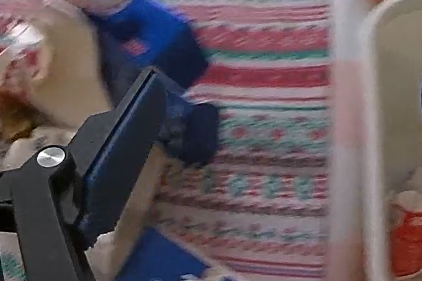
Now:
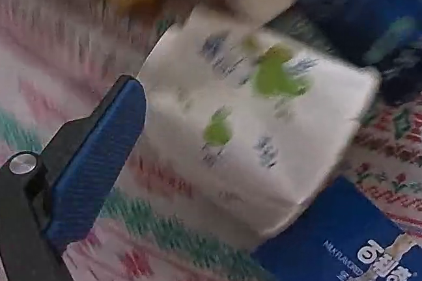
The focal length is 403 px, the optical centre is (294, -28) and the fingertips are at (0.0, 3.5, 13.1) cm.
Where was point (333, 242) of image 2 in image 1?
[157, 279]
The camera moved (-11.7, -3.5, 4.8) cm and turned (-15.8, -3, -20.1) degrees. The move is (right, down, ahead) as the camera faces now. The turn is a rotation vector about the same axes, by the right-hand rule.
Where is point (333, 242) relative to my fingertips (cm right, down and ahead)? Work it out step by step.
In image 1: (157, 279)
Lens distortion: too large to triangulate
Depth ≈ 13.8 cm
Right of the camera ≈ 1.6 cm
Down from the camera ≈ 11.2 cm
From the fingertips = (right, down, depth) - fingertips = (1.6, 11.2, 13.8) - (0.0, 3.5, 13.1) = (1.6, 7.7, 0.7) cm
Between the fingers? no
